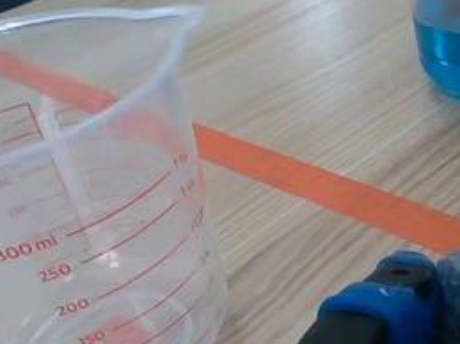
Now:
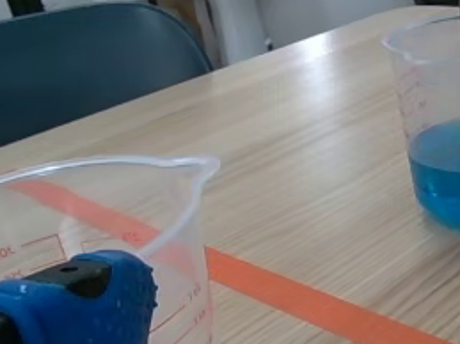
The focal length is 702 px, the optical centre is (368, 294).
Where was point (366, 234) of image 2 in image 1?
[368, 108]
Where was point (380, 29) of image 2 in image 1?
out of view
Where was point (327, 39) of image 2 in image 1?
out of view
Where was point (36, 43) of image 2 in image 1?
out of view
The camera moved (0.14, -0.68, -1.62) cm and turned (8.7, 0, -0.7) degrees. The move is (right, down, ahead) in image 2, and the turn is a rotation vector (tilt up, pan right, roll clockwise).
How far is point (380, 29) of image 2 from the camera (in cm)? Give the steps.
Match in image 1: out of view, so can't triangulate
Depth by eye ~ 74.9 cm
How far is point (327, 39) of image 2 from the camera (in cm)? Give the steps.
Match in image 1: out of view, so can't triangulate
Depth by eye ~ 73.5 cm
